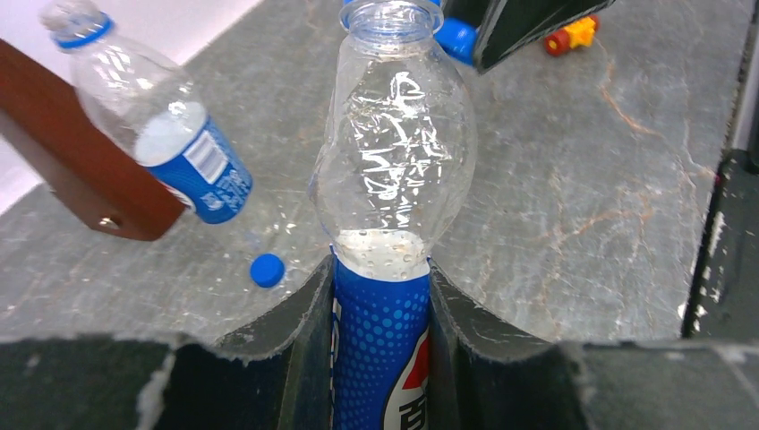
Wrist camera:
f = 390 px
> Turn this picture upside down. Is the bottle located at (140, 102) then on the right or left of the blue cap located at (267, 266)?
Right.
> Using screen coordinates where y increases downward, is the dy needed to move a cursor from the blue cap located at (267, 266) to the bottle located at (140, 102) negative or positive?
Negative.
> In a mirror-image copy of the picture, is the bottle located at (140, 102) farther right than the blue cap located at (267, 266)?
Yes.
